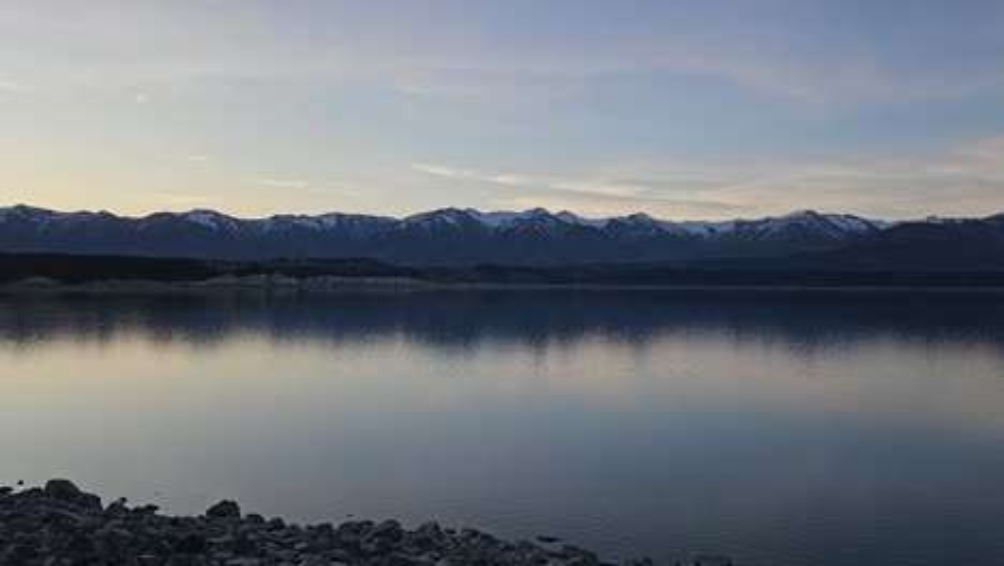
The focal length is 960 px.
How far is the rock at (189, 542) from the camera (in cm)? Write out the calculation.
Edges: (174, 544), (205, 544)
Real size ~ 35.0 cm
Apparent size = 205 - 174 = 31 px
Depth = focal length * real size / apparent size = 960 * 35.0 / 31 = 1083.9 cm
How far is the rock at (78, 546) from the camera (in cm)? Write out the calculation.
Edges: (63, 549), (93, 549)
Real size ~ 31.9 cm
Apparent size = 93 - 63 = 30 px
Depth = focal length * real size / apparent size = 960 * 31.9 / 30 = 1020.8 cm
